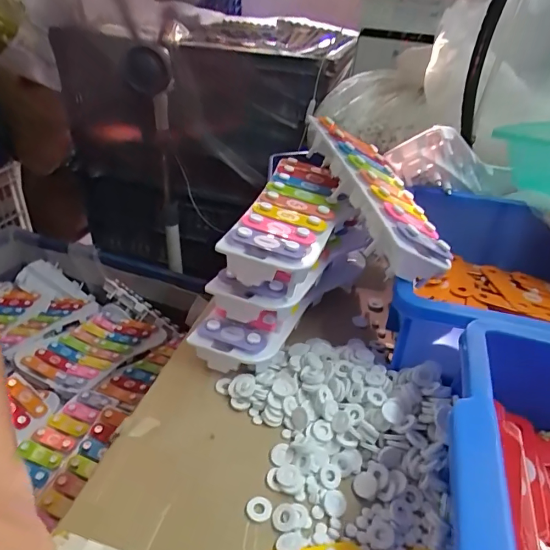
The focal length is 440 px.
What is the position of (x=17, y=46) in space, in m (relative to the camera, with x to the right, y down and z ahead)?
(-0.764, -0.676, 1.299)

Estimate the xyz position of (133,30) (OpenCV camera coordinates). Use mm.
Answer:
(-255, -440, 789)

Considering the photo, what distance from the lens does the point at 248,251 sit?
1.027 ft

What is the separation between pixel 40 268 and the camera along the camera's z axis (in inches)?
41.54

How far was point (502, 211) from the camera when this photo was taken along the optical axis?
1.580 ft

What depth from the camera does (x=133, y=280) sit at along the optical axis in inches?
40.26

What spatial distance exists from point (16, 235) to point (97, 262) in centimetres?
24.3

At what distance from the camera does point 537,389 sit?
12.15 inches

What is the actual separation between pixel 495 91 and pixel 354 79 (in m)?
0.303

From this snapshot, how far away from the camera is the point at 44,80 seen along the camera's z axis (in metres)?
1.317

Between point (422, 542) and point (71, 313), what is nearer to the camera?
point (422, 542)

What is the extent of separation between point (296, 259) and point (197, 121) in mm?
896

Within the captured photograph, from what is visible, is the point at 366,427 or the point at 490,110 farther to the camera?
the point at 490,110

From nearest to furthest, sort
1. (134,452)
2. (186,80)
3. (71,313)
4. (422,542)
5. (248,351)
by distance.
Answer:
(422,542) < (134,452) < (248,351) < (71,313) < (186,80)

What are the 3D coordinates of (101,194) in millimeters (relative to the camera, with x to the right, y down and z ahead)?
(-582, -271, 1470)

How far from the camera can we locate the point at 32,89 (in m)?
1.465

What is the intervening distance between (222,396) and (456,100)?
45.5cm

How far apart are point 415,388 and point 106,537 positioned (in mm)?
228

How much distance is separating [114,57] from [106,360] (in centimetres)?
76.6

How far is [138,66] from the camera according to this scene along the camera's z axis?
82.5 cm

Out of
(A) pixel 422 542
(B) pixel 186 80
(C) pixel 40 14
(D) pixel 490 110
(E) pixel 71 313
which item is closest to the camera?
(A) pixel 422 542

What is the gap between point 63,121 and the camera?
146.8cm
